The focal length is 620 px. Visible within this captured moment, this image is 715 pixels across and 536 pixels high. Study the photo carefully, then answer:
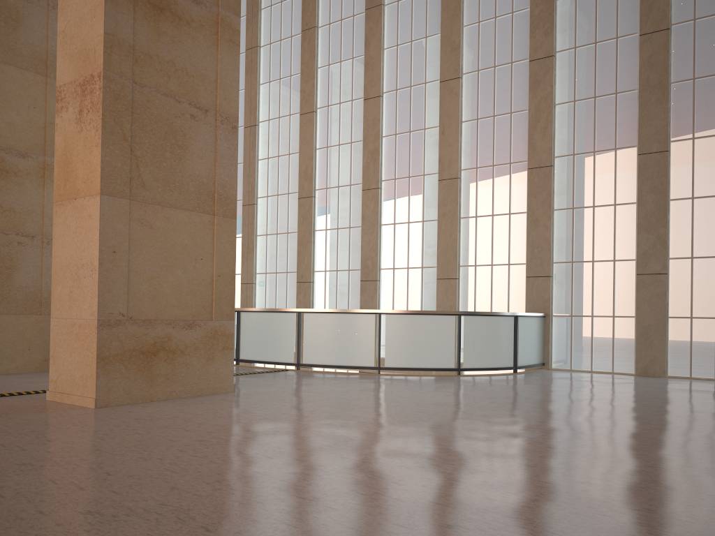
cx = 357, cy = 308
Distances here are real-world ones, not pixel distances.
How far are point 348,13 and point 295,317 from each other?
40.6 ft

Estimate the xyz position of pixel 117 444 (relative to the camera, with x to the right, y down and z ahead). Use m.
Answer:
(-2.86, 1.63, 7.38)

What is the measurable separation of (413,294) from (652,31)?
36.1ft

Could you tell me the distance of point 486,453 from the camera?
7233 mm

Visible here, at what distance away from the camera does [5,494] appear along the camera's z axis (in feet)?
17.4

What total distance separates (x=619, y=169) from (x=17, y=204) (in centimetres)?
1671

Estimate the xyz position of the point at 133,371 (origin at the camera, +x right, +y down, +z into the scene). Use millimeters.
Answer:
(-3882, 1093, 10686)

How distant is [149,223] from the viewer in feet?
36.0

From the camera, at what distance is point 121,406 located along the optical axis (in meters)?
10.4

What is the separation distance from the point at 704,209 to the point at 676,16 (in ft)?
18.5

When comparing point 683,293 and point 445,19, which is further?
point 445,19

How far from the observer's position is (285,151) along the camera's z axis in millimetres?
26433

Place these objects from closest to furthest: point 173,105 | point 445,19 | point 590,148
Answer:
point 173,105, point 590,148, point 445,19

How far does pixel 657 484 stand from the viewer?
6.01 meters

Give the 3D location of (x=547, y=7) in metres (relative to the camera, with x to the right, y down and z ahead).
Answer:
(6.07, -9.61, 19.71)

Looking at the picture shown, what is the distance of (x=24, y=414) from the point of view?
943cm

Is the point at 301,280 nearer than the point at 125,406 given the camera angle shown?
No

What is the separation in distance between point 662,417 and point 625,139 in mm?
11080

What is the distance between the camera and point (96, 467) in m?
6.27

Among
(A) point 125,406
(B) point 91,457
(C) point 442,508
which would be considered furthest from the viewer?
(A) point 125,406

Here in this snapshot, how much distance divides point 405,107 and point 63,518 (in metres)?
20.7

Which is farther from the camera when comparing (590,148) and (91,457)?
(590,148)

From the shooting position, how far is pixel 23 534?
4380 mm
